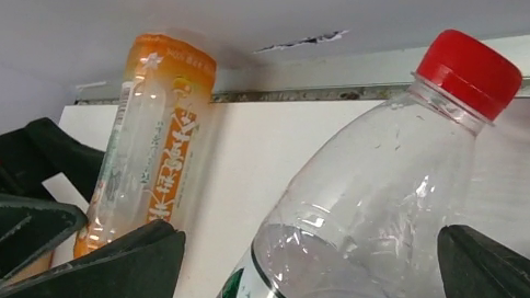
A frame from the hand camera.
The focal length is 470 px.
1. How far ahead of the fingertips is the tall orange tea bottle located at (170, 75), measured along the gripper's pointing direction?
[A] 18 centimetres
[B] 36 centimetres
A
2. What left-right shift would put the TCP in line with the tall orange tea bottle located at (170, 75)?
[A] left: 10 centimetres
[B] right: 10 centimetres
A
